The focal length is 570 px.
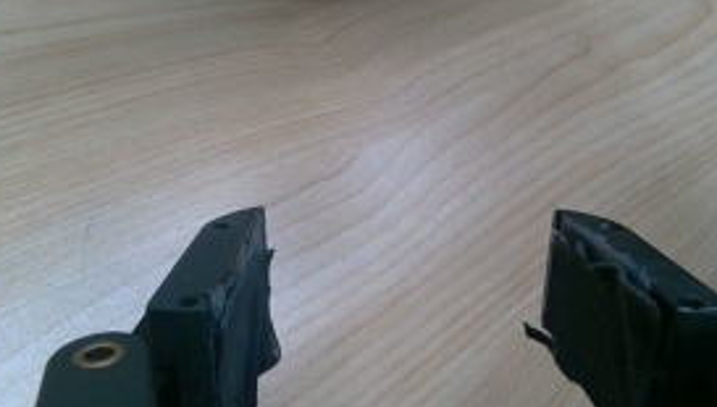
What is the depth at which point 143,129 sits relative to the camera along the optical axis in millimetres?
181

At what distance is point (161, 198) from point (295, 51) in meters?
0.08

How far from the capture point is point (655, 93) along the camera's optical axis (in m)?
0.29

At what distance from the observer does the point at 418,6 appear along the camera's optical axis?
0.847 ft

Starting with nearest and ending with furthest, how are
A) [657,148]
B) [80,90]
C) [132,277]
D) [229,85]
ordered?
[132,277] < [80,90] < [229,85] < [657,148]

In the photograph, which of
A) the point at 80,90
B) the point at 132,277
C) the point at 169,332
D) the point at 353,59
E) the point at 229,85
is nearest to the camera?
the point at 169,332

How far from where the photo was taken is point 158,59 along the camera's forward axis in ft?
0.64

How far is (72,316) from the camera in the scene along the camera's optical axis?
14.7cm

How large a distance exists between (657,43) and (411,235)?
0.21 m

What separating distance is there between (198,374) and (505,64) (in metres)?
0.23

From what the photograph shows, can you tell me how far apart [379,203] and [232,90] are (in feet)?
0.21

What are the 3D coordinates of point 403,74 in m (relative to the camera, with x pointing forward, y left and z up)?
(0.234, -0.018, 0.052)

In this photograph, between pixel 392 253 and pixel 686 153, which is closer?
pixel 392 253

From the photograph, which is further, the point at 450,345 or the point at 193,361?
the point at 450,345

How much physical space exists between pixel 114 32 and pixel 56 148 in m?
0.05

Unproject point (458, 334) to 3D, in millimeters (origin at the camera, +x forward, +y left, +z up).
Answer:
(187, -33, -44)

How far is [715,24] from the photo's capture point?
0.35 meters

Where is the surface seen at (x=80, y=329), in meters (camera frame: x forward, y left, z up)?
(0.147, 0.073, -0.033)

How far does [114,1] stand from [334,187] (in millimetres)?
100

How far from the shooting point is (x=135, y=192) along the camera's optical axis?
170mm

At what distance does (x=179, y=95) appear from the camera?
0.629 feet

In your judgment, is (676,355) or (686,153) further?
(686,153)

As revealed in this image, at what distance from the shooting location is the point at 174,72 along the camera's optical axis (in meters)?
0.20
